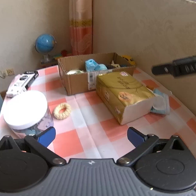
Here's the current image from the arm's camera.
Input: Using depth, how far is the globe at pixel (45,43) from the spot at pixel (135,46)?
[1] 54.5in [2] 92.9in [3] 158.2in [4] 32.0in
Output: 4
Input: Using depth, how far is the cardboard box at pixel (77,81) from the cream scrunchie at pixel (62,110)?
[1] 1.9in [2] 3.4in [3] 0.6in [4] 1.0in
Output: 2
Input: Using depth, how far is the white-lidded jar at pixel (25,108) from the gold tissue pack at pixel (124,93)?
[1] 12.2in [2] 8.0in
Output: 2
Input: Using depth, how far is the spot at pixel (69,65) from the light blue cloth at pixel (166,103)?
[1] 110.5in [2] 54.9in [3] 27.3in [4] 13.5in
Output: 4
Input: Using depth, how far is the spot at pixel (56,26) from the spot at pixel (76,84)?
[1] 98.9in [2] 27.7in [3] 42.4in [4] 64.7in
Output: 3
